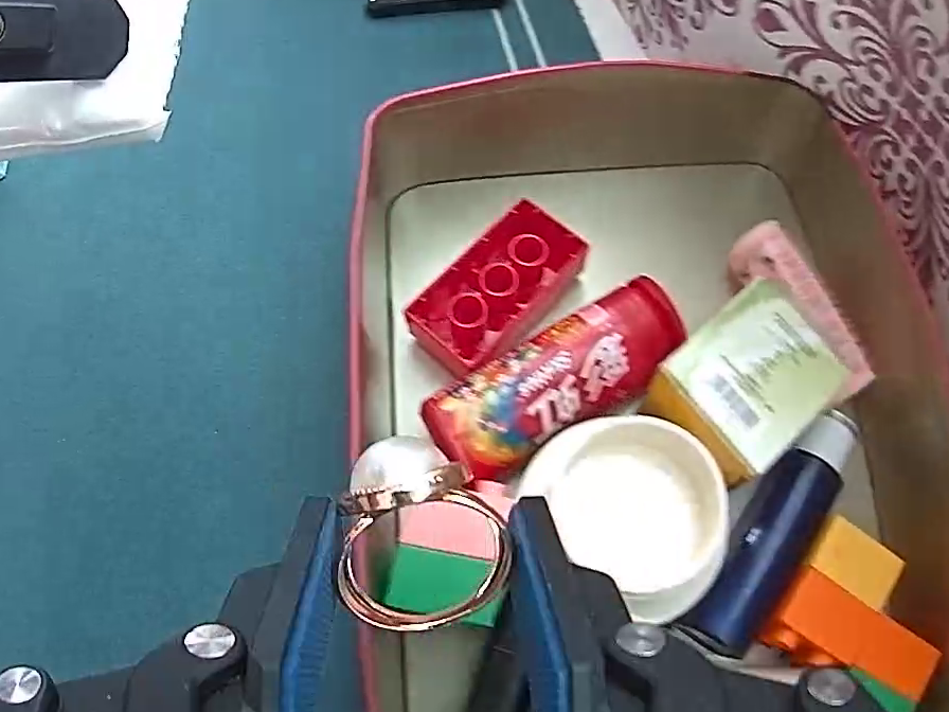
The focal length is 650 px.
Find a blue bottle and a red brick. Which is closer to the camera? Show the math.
Blue bottle: at (774, 540), depth ≈ 17.2 cm
Red brick: at (499, 286), depth ≈ 22.7 cm
Compare the depths: 17.2 < 22.7
Answer: blue bottle
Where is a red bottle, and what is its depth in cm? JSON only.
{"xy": [552, 371], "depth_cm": 19.9}
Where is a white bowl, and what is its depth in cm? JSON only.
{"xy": [631, 509], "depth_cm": 16.5}
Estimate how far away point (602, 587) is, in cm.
9.1
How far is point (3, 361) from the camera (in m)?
0.271
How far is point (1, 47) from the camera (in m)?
0.076
